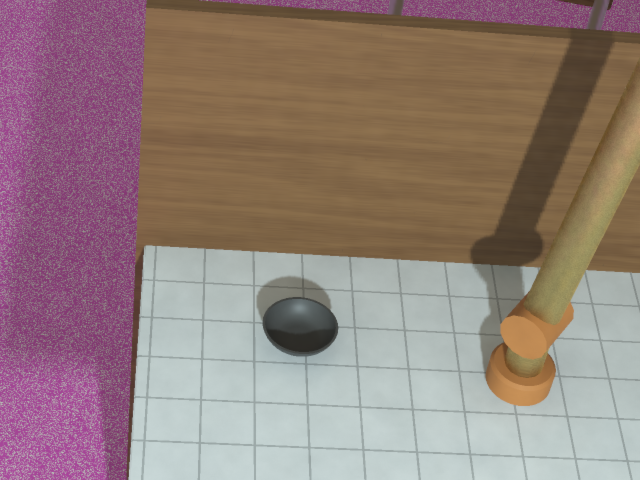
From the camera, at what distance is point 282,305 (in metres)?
1.735

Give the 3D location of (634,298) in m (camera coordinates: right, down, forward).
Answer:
(0.389, 0.072, 1.839)

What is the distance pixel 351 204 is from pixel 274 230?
3.97 inches

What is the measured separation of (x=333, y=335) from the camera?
1.709 metres

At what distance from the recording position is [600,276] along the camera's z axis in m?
1.860

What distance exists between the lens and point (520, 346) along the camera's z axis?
163.6 centimetres

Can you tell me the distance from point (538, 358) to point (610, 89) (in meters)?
0.311

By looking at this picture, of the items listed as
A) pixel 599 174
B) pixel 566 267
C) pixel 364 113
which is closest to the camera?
pixel 599 174

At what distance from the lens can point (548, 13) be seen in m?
3.793

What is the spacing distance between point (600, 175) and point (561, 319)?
0.233 m

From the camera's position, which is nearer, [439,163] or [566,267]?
[566,267]

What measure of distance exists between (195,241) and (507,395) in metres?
0.421

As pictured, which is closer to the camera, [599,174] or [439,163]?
[599,174]

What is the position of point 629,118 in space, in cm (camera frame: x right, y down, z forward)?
(29.0, -11.4, 139.4)

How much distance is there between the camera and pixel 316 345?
1717mm

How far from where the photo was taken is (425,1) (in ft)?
12.361

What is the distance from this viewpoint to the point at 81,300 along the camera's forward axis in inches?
114.74
